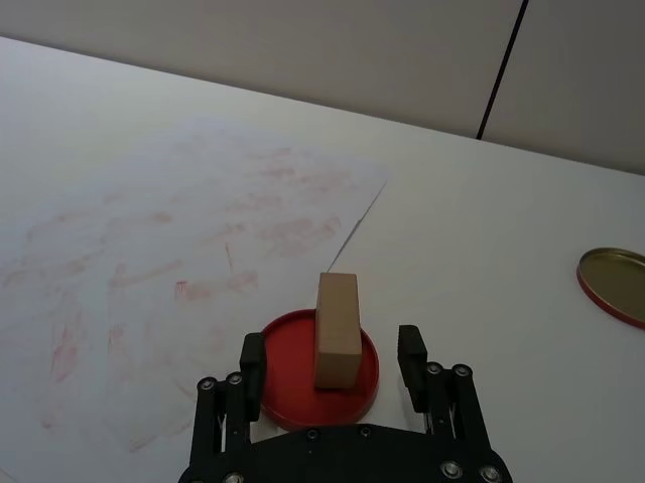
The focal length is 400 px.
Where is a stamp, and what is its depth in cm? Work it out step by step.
Pixel: (337, 328)
Edge pixels: (338, 273), (338, 388)
Size in pixels = 388 − 273 = 115 px
Physical size ≈ 5.6 cm
Depth = focal length × physical size ÷ size in pixels = 400 × 5.6 ÷ 115 = 19.5 cm
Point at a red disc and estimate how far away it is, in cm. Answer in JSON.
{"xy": [284, 387], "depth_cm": 19.8}
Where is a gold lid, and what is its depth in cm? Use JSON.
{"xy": [614, 284], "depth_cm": 25.8}
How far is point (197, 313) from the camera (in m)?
0.233
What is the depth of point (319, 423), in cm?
18.6
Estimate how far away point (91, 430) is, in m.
0.182
